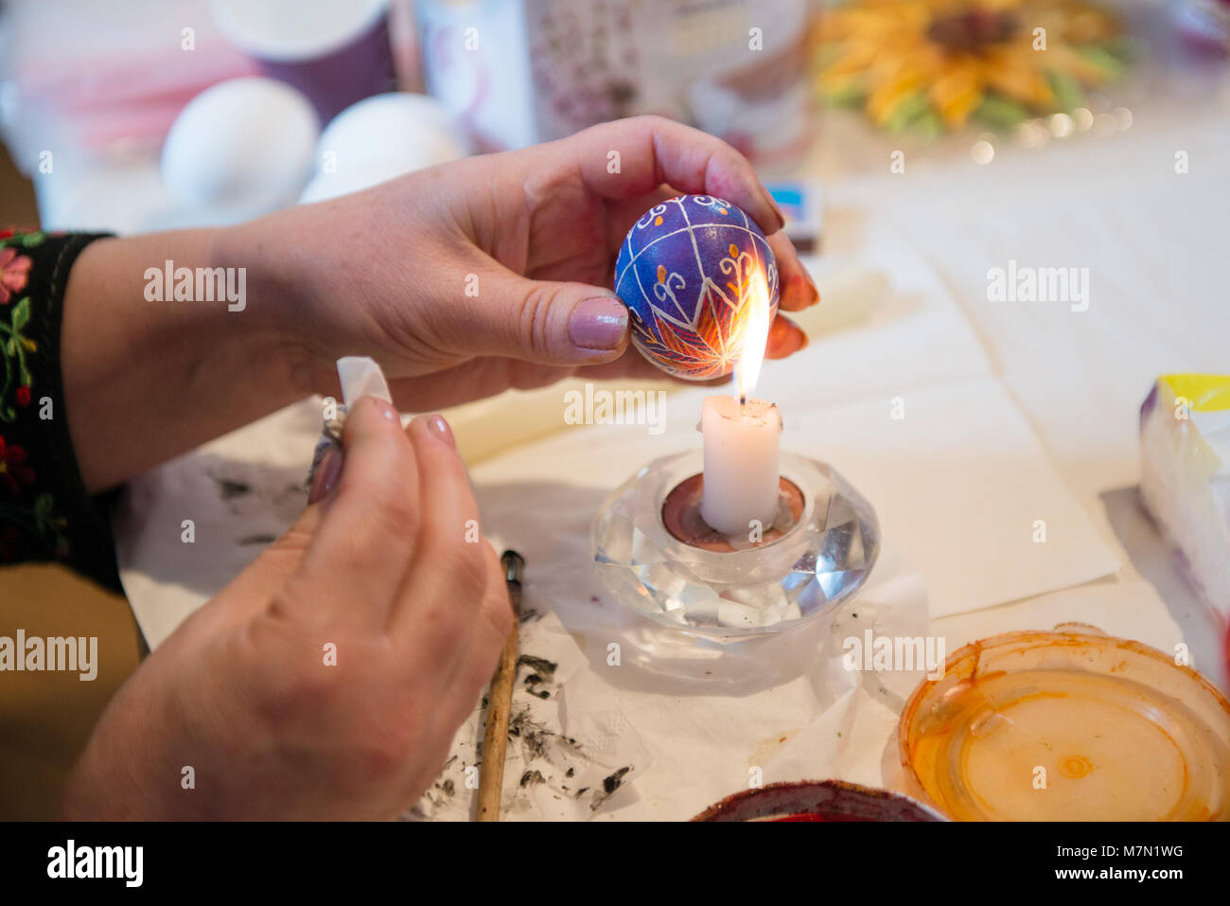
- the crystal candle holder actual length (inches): 3.1
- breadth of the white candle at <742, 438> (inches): 0.8
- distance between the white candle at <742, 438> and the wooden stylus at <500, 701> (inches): 3.8
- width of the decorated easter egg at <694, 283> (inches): 1.7
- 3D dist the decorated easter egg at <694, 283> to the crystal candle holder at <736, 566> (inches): 3.1
